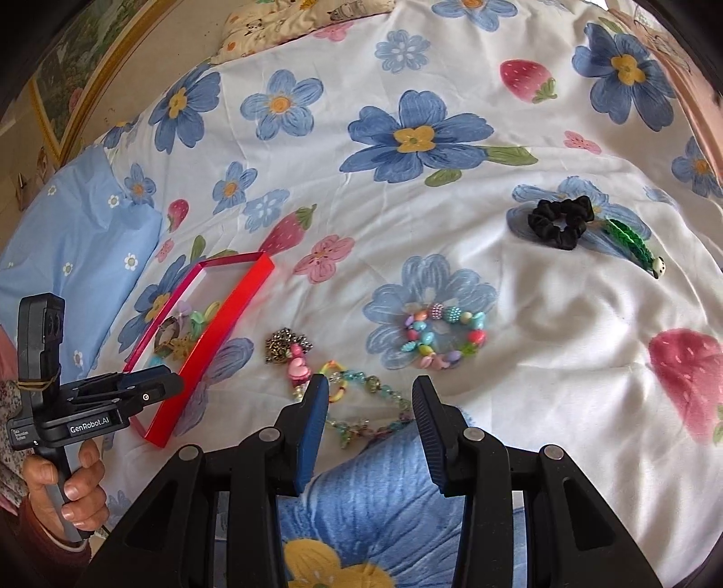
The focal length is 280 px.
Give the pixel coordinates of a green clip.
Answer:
(633, 239)

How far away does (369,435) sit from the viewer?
0.549ft

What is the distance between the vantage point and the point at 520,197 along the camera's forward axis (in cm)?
27.7

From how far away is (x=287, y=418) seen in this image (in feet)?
0.286

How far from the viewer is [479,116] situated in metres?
0.399

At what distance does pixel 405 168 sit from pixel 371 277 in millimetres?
246

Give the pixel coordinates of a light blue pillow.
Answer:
[68,235]

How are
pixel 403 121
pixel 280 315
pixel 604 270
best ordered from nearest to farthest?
pixel 604 270 → pixel 280 315 → pixel 403 121

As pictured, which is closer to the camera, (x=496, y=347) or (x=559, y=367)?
(x=559, y=367)

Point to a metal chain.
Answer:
(283, 343)

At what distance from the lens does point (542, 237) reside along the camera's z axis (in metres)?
0.214

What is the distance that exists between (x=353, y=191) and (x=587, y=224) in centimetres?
33.0

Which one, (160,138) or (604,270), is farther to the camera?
(160,138)

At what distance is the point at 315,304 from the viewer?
0.282 metres

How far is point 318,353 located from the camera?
0.238m

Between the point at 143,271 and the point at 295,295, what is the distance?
641 mm

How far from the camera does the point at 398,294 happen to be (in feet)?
0.808

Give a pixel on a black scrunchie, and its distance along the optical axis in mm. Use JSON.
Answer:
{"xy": [561, 220], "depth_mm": 213}

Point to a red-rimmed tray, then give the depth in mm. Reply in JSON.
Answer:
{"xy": [217, 326], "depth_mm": 296}

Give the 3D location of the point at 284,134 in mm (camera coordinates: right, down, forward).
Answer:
(-175, -372, 488)

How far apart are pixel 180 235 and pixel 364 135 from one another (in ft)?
1.742

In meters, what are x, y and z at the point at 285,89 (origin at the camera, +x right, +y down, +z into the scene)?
(-0.170, -0.461, 0.429)

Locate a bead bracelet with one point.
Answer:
[445,334]
